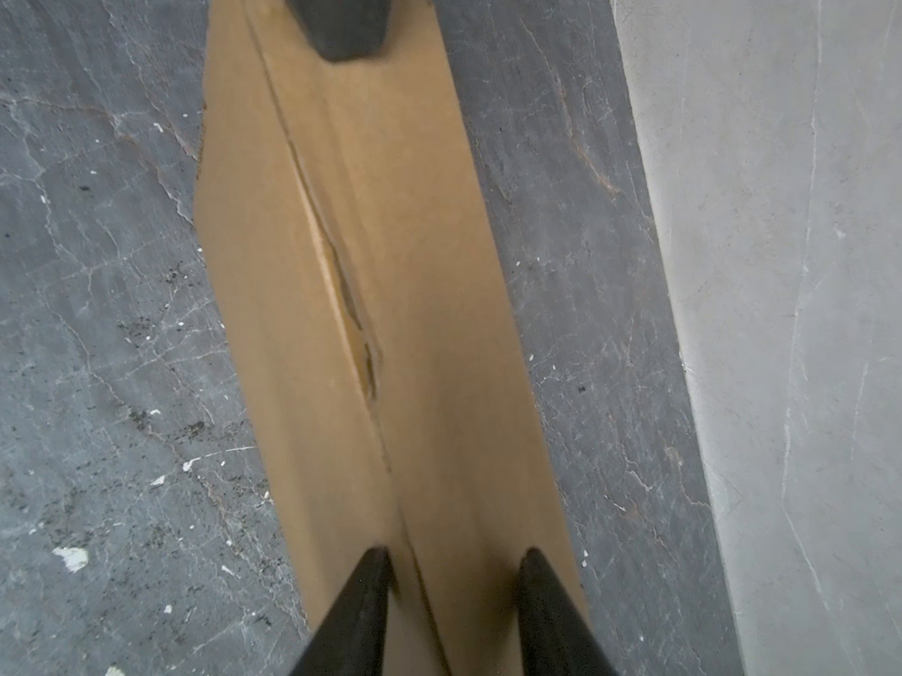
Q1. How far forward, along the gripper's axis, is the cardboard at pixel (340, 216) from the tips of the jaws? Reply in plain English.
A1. To be level with the cardboard at pixel (340, 216), the gripper must still advance 2.3 cm.

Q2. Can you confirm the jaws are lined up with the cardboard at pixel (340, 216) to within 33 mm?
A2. no

